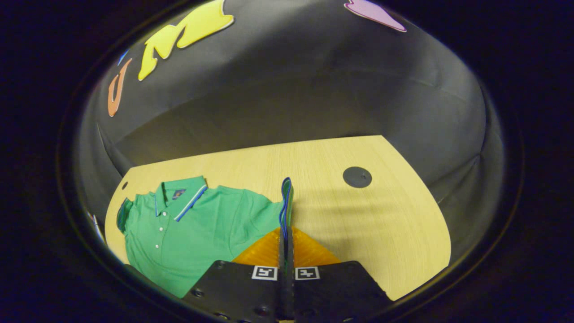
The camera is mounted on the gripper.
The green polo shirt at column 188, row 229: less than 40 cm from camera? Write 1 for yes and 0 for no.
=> 1
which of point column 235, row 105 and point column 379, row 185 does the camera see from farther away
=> Point column 235, row 105.
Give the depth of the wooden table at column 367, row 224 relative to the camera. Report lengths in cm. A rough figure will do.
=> 16 cm.
